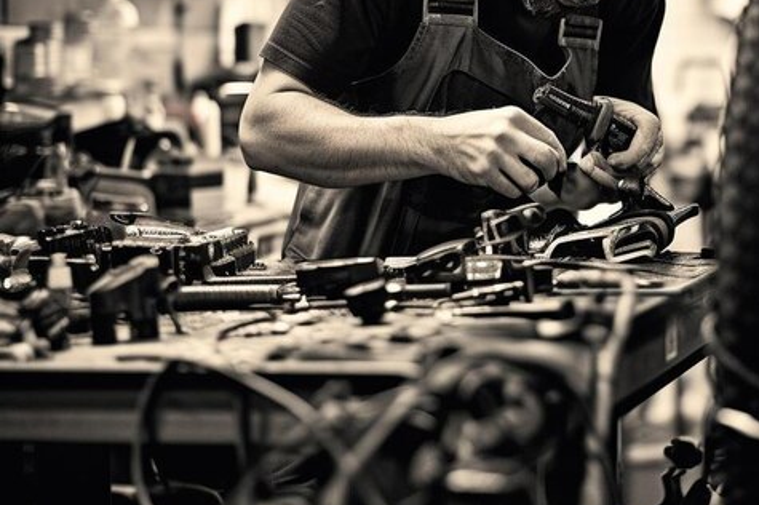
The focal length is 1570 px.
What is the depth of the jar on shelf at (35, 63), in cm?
435.5
